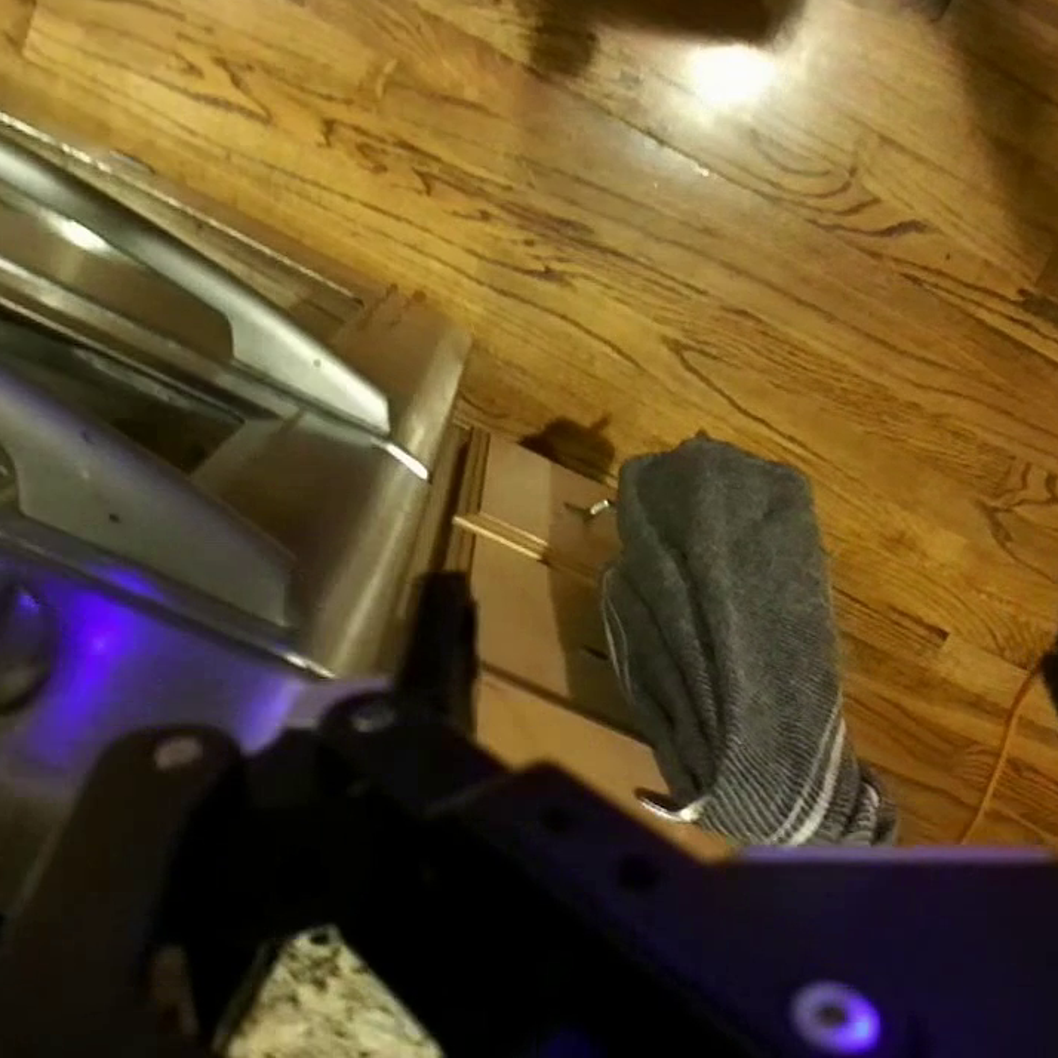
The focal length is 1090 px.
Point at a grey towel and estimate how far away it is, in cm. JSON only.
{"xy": [714, 586], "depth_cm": 63.6}
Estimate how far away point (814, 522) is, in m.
0.727
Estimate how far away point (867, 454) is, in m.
1.273
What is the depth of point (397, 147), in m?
1.152
